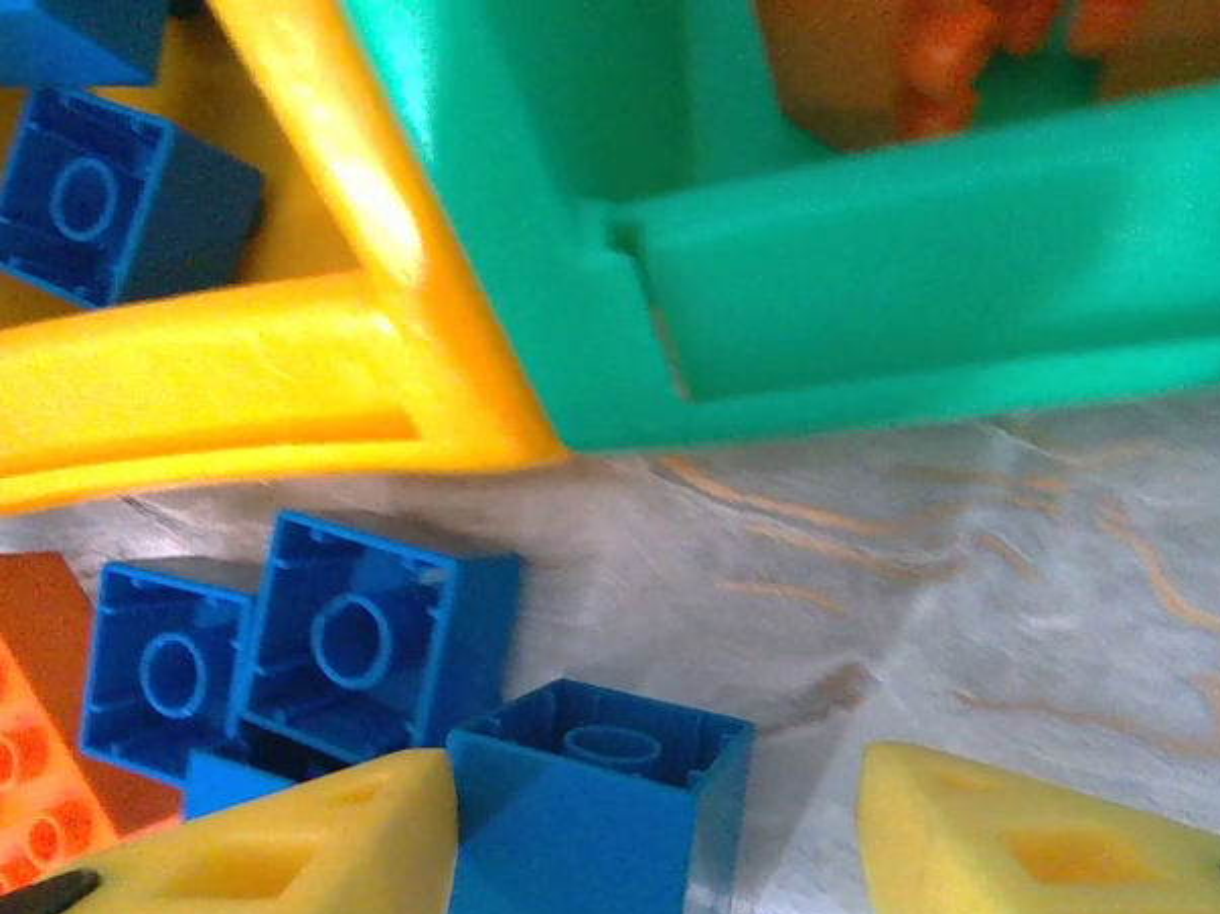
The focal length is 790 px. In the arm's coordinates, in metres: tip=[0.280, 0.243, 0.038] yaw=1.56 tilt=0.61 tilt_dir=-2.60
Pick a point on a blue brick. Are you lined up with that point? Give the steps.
Blue brick: pixel (588, 852)
Spot straight below the gripper: (660, 786)
Gap right in the image ≈ -0.005 m
Gap up in the image ≈ -0.005 m
Image right, in the arm's axes = (cos(yaw), sin(yaw)) = (cos(1.56), sin(1.56)) = (0.011, 1.000)
Image up, in the arm's axes = (-sin(yaw), cos(yaw)) = (-1.000, 0.011)
Move = gap right × image right + gap up × image up = -0.005 × (0.011, 1.000) + (-0.005) × (-1.000, 0.011) = (0.005, -0.005) m
Goal = tip + move = (0.280, 0.243) + (0.005, -0.005) = (0.285, 0.238) m
Distance to move = √(0.005² + (-0.005)²) = 0.007 m
Lined up (within 0.02 m)? 0.007 < 0.02, so yes
